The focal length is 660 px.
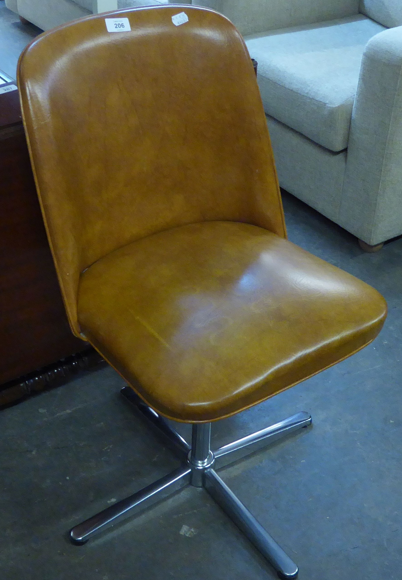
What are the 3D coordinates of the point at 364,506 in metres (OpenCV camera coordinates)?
(0.31, 0.42, 1.27)

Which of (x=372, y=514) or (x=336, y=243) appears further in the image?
(x=336, y=243)

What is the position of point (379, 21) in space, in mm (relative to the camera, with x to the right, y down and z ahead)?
(614, -927, 2264)

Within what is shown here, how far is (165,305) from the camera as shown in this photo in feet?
3.42

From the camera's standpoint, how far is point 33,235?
1294 millimetres

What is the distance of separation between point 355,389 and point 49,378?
27.4 inches

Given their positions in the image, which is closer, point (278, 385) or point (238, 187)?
point (278, 385)

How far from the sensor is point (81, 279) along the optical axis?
1.13 metres

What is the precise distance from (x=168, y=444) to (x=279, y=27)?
1.49m

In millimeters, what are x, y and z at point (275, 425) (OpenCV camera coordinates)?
(156, 284, 1376)

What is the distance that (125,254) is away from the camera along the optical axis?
1153 millimetres

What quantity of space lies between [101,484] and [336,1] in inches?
71.3

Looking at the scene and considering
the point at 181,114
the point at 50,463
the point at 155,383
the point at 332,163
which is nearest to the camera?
the point at 155,383

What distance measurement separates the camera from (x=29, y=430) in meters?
1.39

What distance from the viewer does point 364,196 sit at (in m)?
1.83

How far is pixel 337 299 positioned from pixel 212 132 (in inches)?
14.6

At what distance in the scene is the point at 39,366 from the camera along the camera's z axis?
1.45m

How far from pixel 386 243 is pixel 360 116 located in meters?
0.42

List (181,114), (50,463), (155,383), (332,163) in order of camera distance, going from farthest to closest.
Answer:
(332,163)
(50,463)
(181,114)
(155,383)

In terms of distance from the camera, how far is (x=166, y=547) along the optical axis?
1.19 metres

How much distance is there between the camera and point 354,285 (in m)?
1.09

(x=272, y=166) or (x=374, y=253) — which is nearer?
(x=272, y=166)

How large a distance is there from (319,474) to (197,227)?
1.82 feet
